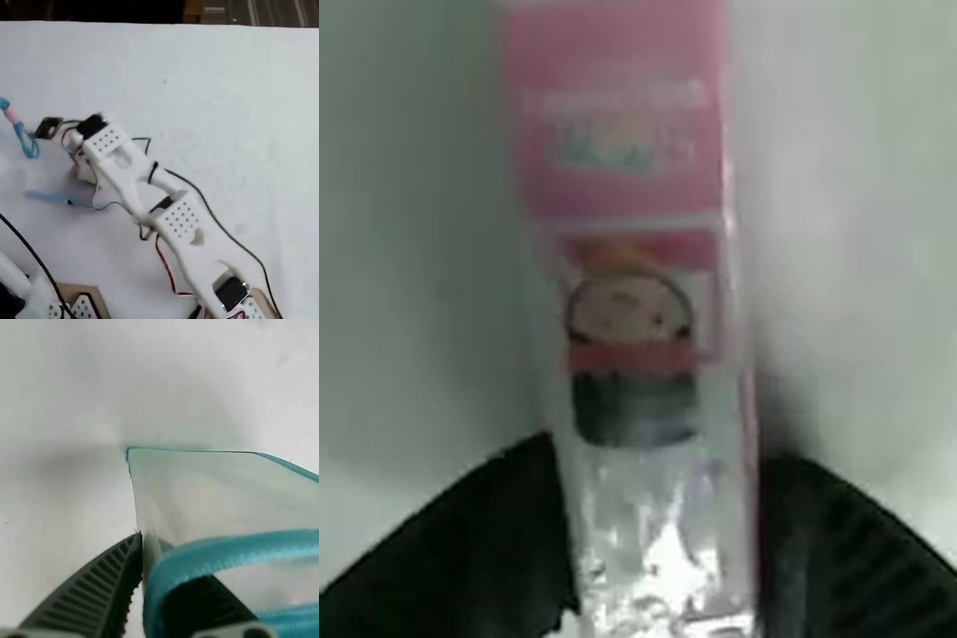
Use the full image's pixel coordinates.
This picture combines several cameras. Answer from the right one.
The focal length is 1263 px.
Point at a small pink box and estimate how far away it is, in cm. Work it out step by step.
Location: (621, 186)
Endpoints: (538, 310), (742, 294)
Apparent size = √((742 - 538)² + (310 - 294)²) = 205 px
Physical size ≈ 1.7 cm
Depth = focal length · physical size / apparent size = 1263 · 1.7 / 205 = 10.5 cm
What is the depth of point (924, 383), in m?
0.13
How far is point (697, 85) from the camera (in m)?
0.10
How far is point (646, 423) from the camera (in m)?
0.11
